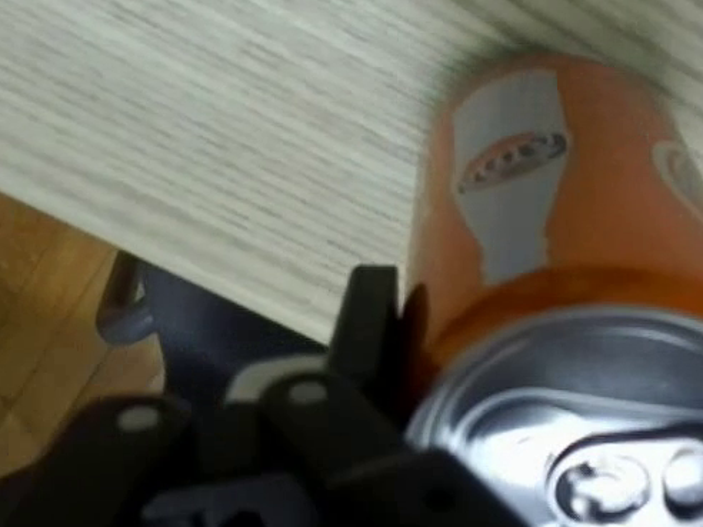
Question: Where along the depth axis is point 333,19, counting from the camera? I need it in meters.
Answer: 0.223m

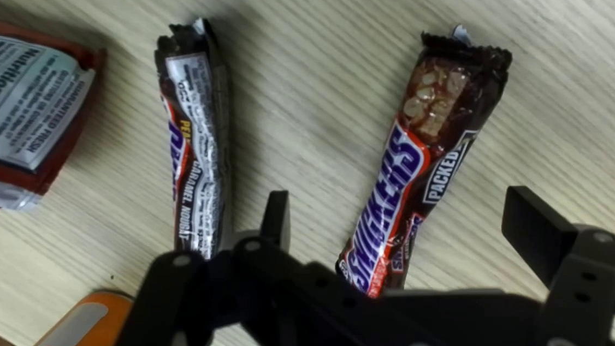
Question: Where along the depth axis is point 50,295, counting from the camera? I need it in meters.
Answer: 0.273m

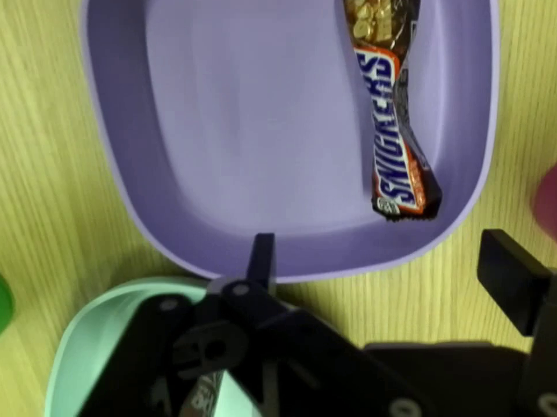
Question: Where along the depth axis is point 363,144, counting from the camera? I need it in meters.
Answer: 0.230m

